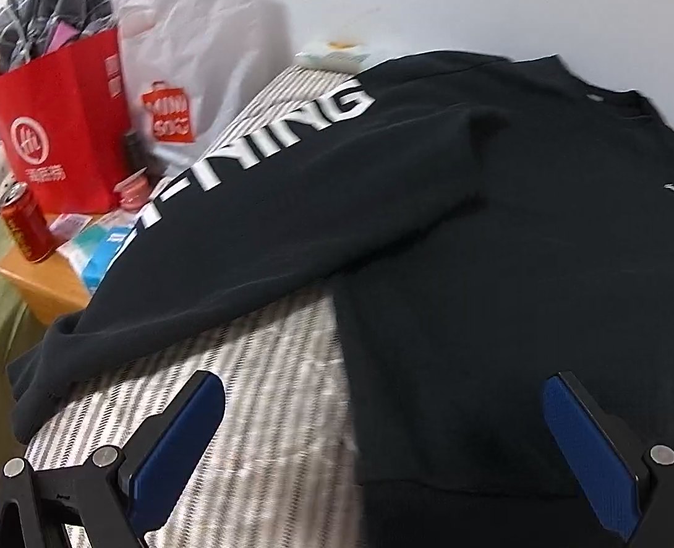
<question>Give an estimate of the distance between the surface at (464, 128) and the surface at (404, 50). Report lengths in centimeters. Round it. Answer in a sentence.</question>
<answer>I get 25cm.</answer>
<question>How far away from the viewer does the surface at (146, 52) sit, in centimeters? Round it. Tell me briefly.</question>
<answer>41cm from the camera.</answer>
<question>Depth estimate for the surface at (237, 7), please. Report lengths in centimeters. Round it. Answer in a sentence.</question>
<answer>It's 41cm away.</answer>
